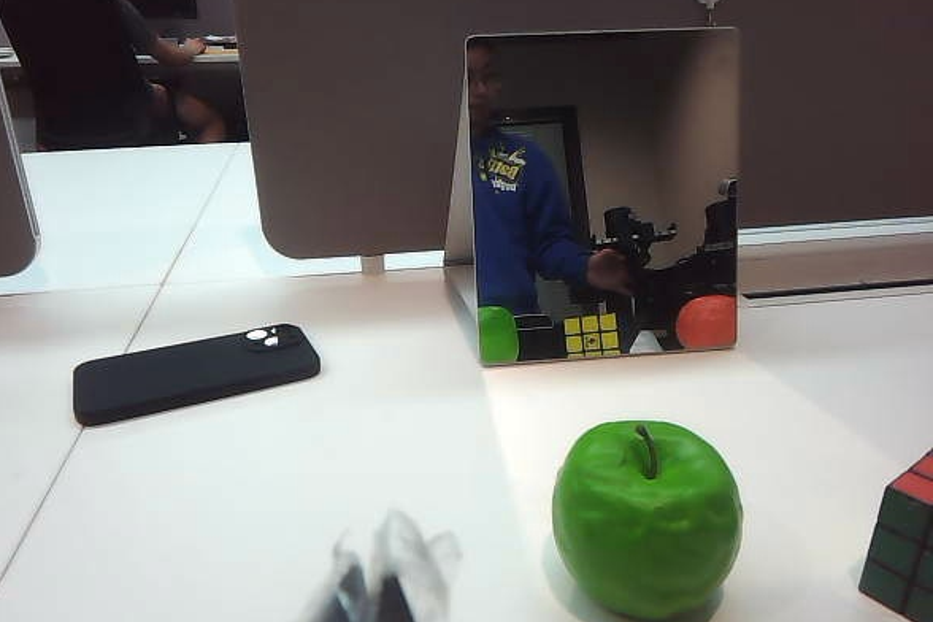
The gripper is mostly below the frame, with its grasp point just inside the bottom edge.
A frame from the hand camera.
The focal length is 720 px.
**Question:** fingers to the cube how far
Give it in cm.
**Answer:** 29.7 cm.

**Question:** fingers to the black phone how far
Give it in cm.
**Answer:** 44.1 cm.

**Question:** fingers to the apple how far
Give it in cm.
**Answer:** 21.2 cm.

